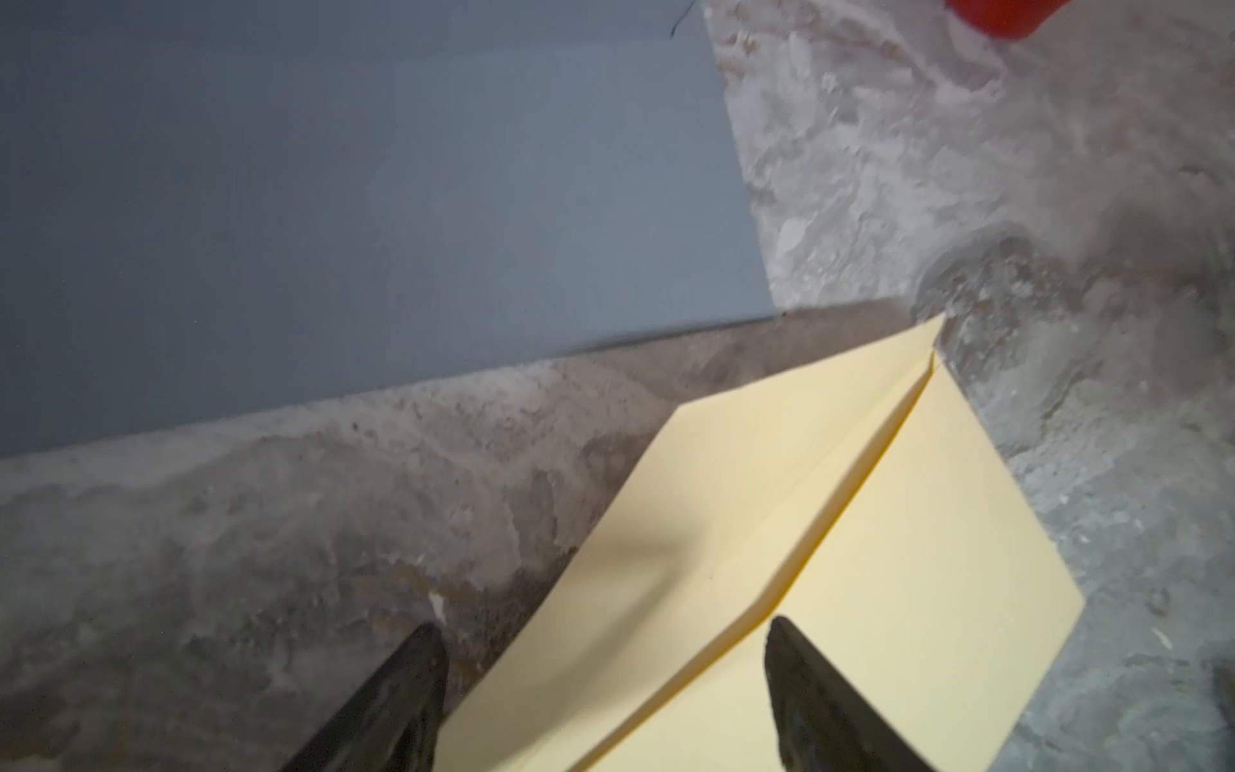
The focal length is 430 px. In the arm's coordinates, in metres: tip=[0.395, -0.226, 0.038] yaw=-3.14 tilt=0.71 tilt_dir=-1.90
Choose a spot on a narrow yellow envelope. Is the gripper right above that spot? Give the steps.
Narrow yellow envelope: at (821, 496)
Spot straight below the gripper: (586, 613)
Offset right in the image ≈ 0.077 m
Offset up in the image ≈ 0.028 m
Image right, in the arm's axes = (cos(yaw), sin(yaw)) = (cos(-3.14), sin(-3.14)) = (-1.000, -0.002)
Image up, in the arm's axes = (-sin(yaw), cos(yaw)) = (0.002, -1.000)
Move = offset right × image right + offset up × image up = 0.077 × (-1.000, -0.002) + 0.028 × (0.002, -1.000) = (-0.077, -0.028) m
New position = tip + move = (0.395, -0.226) + (-0.077, -0.028) = (0.318, -0.254) m
Distance to move = √((-0.077)² + (-0.028)²) = 0.082 m
Lined up (within 0.02 m)? 0.082 ≥ 0.02, so no
